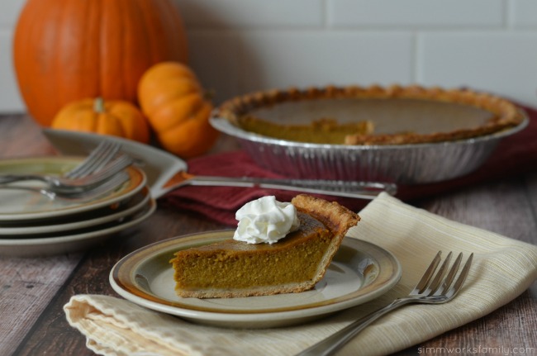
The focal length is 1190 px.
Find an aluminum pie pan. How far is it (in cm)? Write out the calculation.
Position in the image: (368, 158)
Opposite edges: (212, 125), (520, 130)
Span in pixels = sqrt((520 - 212)^2 + (130 - 125)^2) = 308 px
Real span: about 22.9 cm
Depth = focal length * real span / span in pixels = 1190 * 22.9 / 308 = 88.5 cm
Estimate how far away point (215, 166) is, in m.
0.978
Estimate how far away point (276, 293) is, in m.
0.690
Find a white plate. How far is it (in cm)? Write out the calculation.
Position in the image: (256, 312)
Opposite edges: (112, 285), (397, 280)
Span in pixels = sqrt((397 - 112)^2 + (285 - 280)^2) = 285 px
Real span: about 16.3 cm
Depth = focal length * real span / span in pixels = 1190 * 16.3 / 285 = 68.1 cm
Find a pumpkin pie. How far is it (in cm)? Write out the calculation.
Position in the image: (372, 115)
Opposite edges: (216, 112), (523, 117)
Span in pixels = sqrt((523 - 216)^2 + (117 - 112)^2) = 307 px
Real span: about 25.4 cm
Depth = focal length * real span / span in pixels = 1190 * 25.4 / 307 = 98.5 cm
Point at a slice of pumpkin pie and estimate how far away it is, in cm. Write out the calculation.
Position in the image: (266, 250)
Opposite edges: (175, 287), (357, 215)
Span in pixels = sqrt((357 - 175)^2 + (287 - 215)^2) = 196 px
Real span: about 11.3 cm
Depth = focal length * real span / span in pixels = 1190 * 11.3 / 196 = 68.6 cm
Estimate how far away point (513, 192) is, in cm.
93.2
